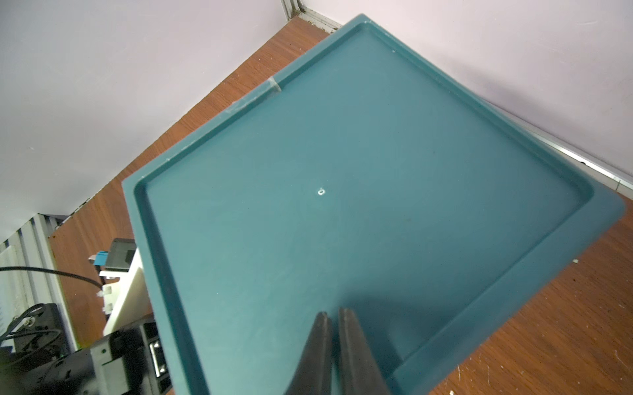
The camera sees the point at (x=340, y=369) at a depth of 3 inches.
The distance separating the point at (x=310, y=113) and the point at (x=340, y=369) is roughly 5 inches.
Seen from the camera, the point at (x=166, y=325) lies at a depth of 4 inches.
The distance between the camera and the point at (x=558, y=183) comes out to 4 inches.
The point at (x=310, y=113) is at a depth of 6 inches.
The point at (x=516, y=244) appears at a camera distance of 4 inches.
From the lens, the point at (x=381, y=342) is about 4 inches away.
